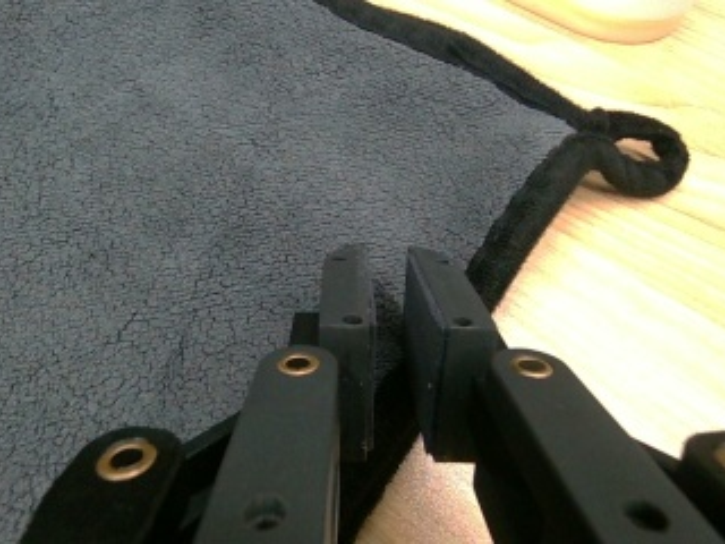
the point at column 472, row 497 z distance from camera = 102 millimeters
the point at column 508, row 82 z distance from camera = 143 millimeters
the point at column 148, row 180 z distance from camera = 114 millimeters
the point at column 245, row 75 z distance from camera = 141 millimeters
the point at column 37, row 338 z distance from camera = 90 millimeters
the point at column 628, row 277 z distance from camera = 134 millimeters
